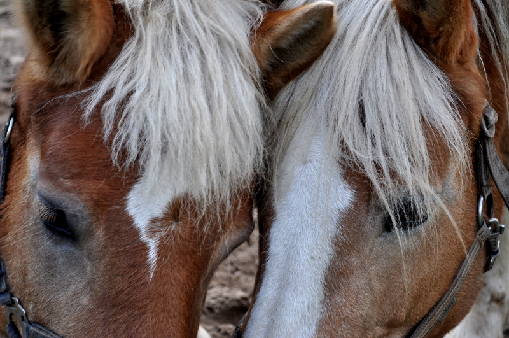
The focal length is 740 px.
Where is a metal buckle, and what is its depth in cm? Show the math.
Location: (493, 242)
Edge pixels: (488, 270), (495, 218)
Span in pixels = sqrt((495 - 488)^2 + (270 - 218)^2) = 52 px
Real span: about 6.0 cm
Depth = focal length * real span / span in pixels = 740 * 6.0 / 52 = 85.4 cm
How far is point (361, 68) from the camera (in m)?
0.733
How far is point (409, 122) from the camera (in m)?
0.719
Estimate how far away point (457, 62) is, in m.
0.748
